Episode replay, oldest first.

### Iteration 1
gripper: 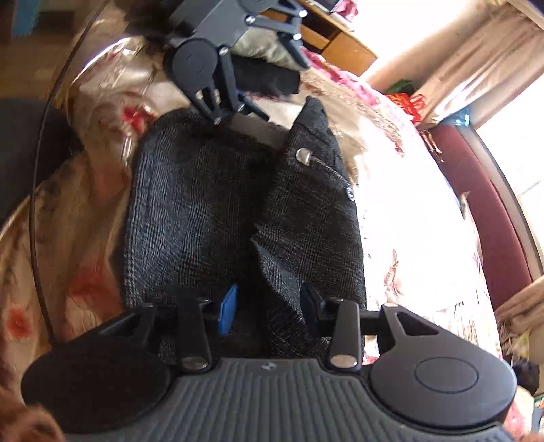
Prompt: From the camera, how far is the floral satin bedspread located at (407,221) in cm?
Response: The camera is 47.7 cm from the floral satin bedspread located at (407,221).


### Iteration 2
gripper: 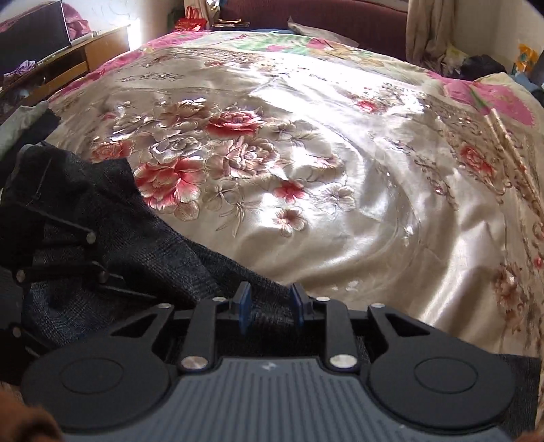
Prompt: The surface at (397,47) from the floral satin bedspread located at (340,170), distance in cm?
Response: I get 187.7 cm.

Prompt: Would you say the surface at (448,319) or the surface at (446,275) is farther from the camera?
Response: My answer is the surface at (446,275).

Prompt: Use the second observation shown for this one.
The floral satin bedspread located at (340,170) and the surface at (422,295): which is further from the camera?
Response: The floral satin bedspread located at (340,170), I'd say.

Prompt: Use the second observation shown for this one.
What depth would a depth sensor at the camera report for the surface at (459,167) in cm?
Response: 35.4 cm.


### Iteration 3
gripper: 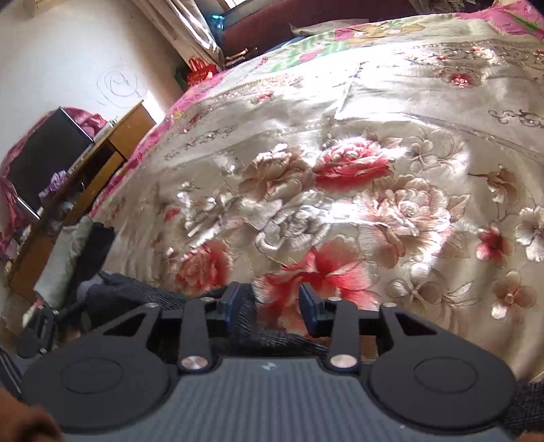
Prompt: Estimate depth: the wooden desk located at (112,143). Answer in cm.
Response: Somewhere near 122.4 cm.

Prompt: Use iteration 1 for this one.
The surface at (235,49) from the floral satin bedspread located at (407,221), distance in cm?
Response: They're about 46.3 cm apart.

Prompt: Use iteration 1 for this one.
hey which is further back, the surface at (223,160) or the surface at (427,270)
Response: I'd go with the surface at (427,270).

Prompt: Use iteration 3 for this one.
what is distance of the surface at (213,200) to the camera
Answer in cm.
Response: I'd estimate 35.9 cm.

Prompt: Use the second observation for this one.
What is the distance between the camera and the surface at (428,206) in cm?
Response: Maybe 28.9 cm.

